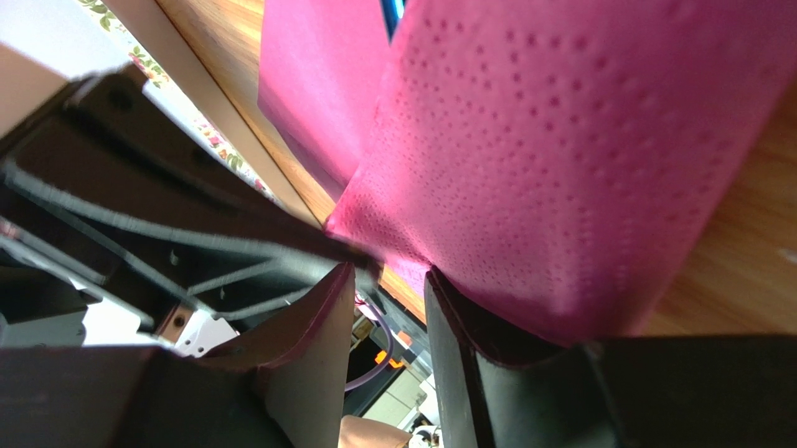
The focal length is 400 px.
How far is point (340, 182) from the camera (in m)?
0.167
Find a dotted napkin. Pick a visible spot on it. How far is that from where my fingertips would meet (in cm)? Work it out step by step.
Where the fingertips would meet: at (391, 268), depth ≈ 14.9 cm
Dotted napkin: at (561, 168), depth ≈ 5.6 cm
Forward = object depth - fingertip depth = 5.6 - 14.9 = -9.3 cm
Right of the fingertips ≈ 2.4 cm
Down from the fingertips ≈ -2.5 cm
Distance = √(forward² + right² + down²) = √((-9.3)² + 2.4² + (-2.5)²) = 9.9 cm
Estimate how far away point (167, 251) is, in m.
0.164
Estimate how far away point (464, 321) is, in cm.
8.8
